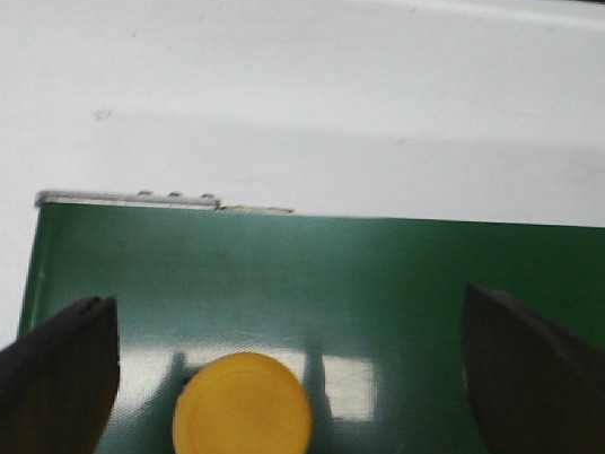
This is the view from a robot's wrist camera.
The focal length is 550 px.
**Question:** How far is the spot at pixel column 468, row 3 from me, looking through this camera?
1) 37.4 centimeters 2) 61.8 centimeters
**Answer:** 1)

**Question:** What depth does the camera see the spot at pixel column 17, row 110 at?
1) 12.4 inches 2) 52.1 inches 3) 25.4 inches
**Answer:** 1)

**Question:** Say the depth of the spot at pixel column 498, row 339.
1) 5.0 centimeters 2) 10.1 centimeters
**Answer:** 2)

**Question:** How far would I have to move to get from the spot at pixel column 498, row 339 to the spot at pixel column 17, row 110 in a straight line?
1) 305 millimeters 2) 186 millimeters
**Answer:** 1)

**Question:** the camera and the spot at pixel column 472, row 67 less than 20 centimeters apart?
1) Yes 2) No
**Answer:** 2)

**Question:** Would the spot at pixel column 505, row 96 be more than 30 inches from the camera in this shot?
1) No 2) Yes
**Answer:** 1)

